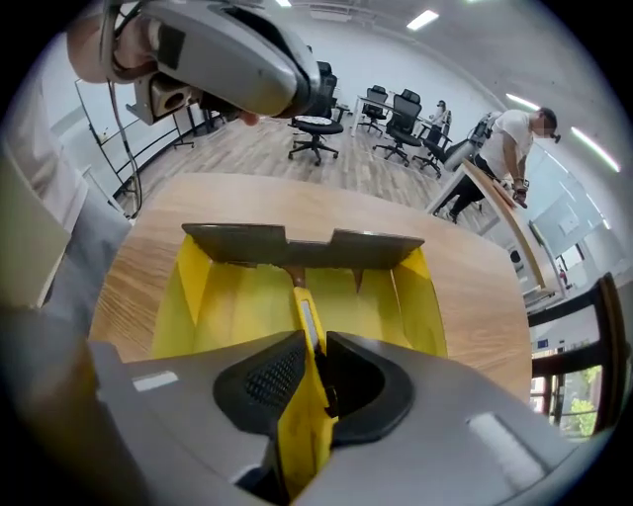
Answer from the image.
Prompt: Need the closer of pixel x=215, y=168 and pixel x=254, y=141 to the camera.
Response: pixel x=215, y=168

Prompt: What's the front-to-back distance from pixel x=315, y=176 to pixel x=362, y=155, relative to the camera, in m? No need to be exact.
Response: 0.5 m

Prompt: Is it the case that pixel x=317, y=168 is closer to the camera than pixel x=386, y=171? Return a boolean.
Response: true

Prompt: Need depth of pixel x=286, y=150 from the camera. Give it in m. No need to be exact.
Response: 1.7 m

